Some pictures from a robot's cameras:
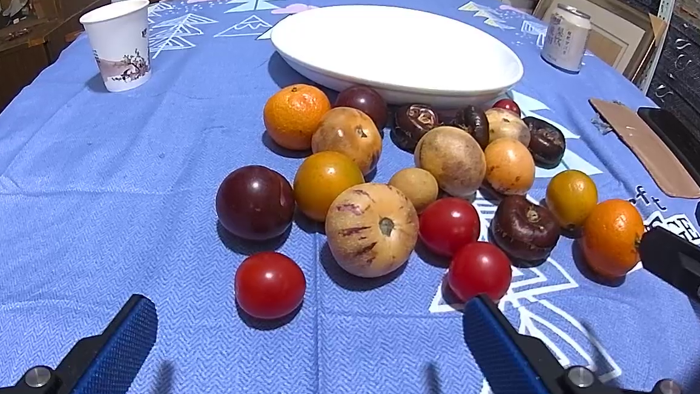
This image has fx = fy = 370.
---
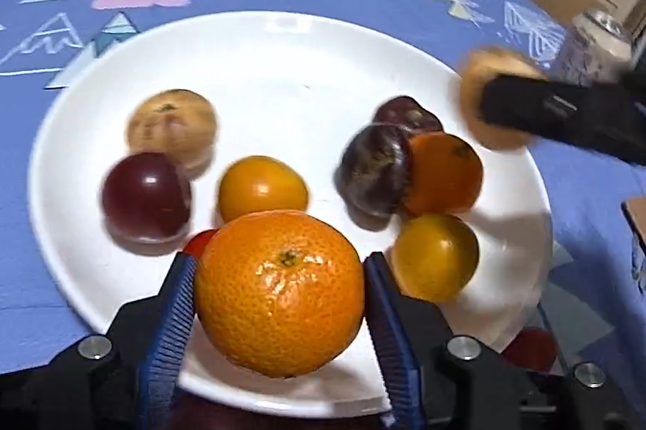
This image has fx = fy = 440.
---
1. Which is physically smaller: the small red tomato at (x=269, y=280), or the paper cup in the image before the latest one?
The small red tomato.
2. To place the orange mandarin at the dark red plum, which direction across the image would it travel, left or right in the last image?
Left.
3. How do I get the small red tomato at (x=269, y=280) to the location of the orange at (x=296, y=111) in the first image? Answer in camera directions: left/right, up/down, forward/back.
8 mm to the right, 89 mm up, 87 mm forward.
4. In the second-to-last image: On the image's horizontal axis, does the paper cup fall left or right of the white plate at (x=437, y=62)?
Left.
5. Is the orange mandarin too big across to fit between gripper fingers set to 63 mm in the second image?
No.
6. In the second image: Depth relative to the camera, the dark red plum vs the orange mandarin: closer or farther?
Farther.
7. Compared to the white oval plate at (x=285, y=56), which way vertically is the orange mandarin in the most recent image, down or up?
Down.
